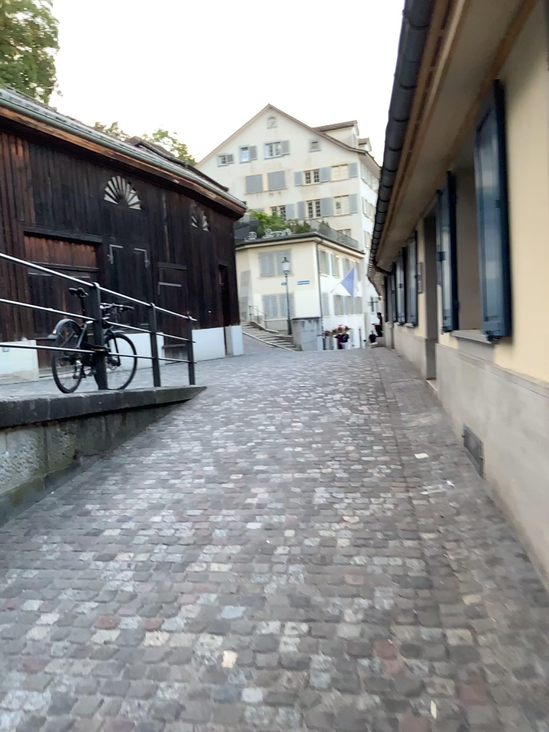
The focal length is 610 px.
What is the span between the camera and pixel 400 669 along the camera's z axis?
217 cm

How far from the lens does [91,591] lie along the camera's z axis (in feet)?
9.37

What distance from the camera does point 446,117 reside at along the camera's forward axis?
381 centimetres

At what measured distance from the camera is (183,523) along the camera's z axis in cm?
360

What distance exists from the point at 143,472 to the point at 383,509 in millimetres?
1915

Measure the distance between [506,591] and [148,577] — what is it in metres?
1.64

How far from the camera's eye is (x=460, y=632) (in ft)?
7.74

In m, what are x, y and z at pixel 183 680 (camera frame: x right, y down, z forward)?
(-0.32, 1.15, 2.18)

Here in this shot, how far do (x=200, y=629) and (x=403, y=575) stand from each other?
0.98 metres

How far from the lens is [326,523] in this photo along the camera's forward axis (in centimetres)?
349

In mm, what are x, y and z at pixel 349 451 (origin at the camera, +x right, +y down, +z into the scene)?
(613, 761, 4949)

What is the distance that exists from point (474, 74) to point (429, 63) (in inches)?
10.0

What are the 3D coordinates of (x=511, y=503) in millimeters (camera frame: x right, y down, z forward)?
(1209, 736, 3092)

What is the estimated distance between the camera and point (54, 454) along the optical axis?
445cm

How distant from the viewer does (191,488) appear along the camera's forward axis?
419 cm

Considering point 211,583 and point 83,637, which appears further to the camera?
point 211,583

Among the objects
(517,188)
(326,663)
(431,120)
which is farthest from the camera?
(431,120)

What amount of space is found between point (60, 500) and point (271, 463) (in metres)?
1.56

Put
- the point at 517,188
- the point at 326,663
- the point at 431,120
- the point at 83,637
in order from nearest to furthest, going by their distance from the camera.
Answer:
the point at 326,663
the point at 83,637
the point at 517,188
the point at 431,120

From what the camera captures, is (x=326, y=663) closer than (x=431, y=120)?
Yes

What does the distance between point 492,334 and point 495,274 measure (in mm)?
313

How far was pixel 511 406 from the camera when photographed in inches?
120

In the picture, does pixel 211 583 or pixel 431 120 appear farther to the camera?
pixel 431 120
